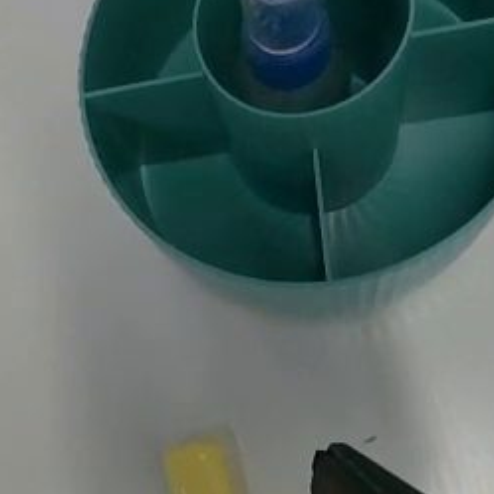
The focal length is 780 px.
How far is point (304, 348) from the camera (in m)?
0.323
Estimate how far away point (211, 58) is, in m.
0.233
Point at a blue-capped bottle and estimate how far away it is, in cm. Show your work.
Pixel: (294, 72)
Opposite edges: (242, 24), (330, 21)
Size in the image = √((330 - 242)² + (24 - 21)²) = 88 px
True size ≈ 2.2 cm
Distance = focal length · true size / size in the image = 780 · 2.2 / 88 = 19.5 cm
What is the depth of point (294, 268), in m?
0.303
